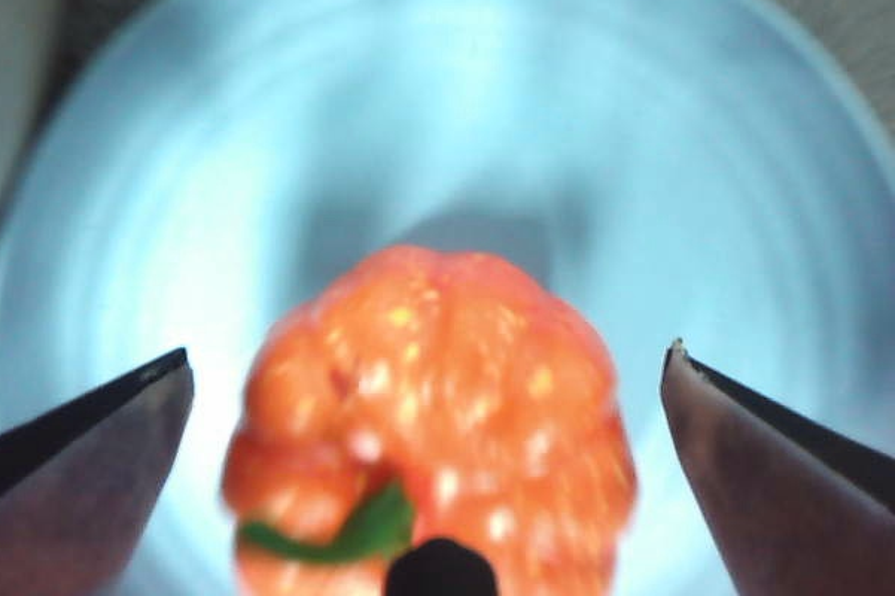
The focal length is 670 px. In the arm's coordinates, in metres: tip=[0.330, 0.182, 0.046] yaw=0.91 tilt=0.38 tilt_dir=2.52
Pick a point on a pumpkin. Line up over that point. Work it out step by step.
Pumpkin: at (443, 432)
Where the gripper would land: (429, 366)
Error right in the image ≈ 0.002 m
Error up in the image ≈ -0.007 m
Image right, in the arm's axes = (cos(yaw), sin(yaw)) = (cos(0.91), sin(0.91)) = (0.614, 0.790)
Image up, in the arm's axes = (-sin(yaw), cos(yaw)) = (-0.790, 0.614)
Move = error right × image right + error up × image up = 0.002 × (0.614, 0.790) + (-0.007) × (-0.790, 0.614) = (0.007, -0.003) m
Goal = tip + move = (0.330, 0.182) + (0.007, -0.003) = (0.337, 0.179) m
Distance to move = √(0.007² + (-0.003)²) = 0.008 m
Lined up to begin with (within 0.02 m)? 0.008 < 0.02, so yes
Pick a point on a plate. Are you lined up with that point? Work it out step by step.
Plate: at (419, 75)
Where the gripper would land: (429, 366)
Error right in the image ≈ -0.005 m
Error up in the image ≈ 0.065 m
Image right, in the arm's axes = (cos(yaw), sin(yaw)) = (cos(0.91), sin(0.91)) = (0.614, 0.790)
Image up, in the arm's axes = (-sin(yaw), cos(yaw)) = (-0.790, 0.614)
Move = error right × image right + error up × image up = -0.005 × (0.614, 0.790) + 0.065 × (-0.790, 0.614) = (-0.054, 0.036) m
Goal = tip + move = (0.330, 0.182) + (-0.054, 0.036) = (0.276, 0.218) m
Distance to move = √((-0.054)² + 0.036²) = 0.065 m
Lined up (within 0.02 m)? 0.065 ≥ 0.02, so no
